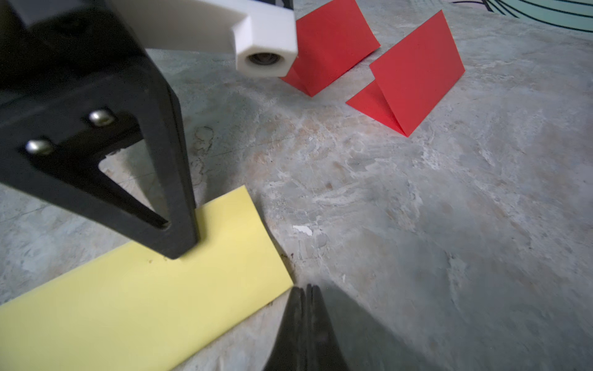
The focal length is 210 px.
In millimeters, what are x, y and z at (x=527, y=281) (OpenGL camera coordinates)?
(110, -45, -101)

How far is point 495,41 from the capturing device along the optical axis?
0.250 meters

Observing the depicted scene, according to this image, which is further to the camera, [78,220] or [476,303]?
[78,220]

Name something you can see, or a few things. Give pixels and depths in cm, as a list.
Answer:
- yellow paper (144, 289): 9.7 cm

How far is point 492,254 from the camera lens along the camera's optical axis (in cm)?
10.8

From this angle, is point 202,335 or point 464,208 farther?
point 464,208

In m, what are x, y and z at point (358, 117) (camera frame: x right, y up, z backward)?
(0.047, 0.051, -0.173)

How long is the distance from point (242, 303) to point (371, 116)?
0.155 m

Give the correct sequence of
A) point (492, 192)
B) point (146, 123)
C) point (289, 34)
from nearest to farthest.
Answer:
point (146, 123) < point (289, 34) < point (492, 192)

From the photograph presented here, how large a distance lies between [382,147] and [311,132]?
0.054 meters

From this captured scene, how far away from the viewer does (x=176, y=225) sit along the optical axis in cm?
9.8

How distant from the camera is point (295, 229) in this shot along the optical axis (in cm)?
11.7

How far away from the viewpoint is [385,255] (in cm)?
10.9

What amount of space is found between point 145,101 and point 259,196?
0.071m

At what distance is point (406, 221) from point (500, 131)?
115mm

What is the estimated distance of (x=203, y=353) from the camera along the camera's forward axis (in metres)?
0.086

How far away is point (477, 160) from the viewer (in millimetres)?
143

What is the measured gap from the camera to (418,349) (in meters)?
0.087
